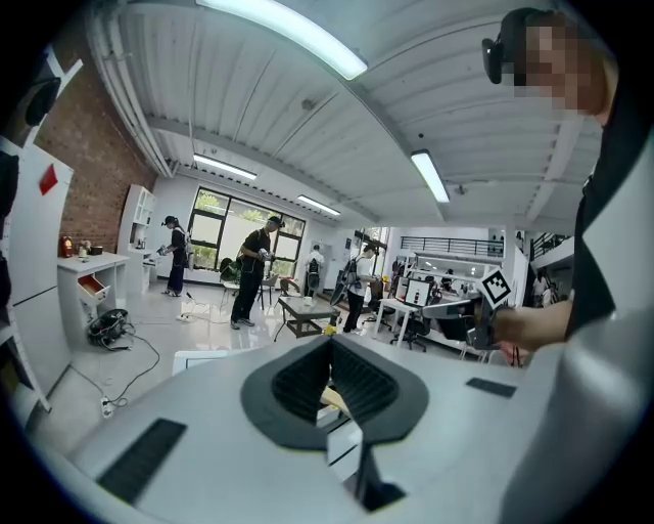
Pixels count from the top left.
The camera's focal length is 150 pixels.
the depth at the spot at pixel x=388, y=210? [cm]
372 cm
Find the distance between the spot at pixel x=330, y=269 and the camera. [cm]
528 cm
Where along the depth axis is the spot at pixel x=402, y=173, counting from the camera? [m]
2.18 m
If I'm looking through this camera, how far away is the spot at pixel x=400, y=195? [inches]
113 in
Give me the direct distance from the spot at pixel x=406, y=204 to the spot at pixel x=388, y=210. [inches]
24 in
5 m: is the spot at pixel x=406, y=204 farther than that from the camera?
no
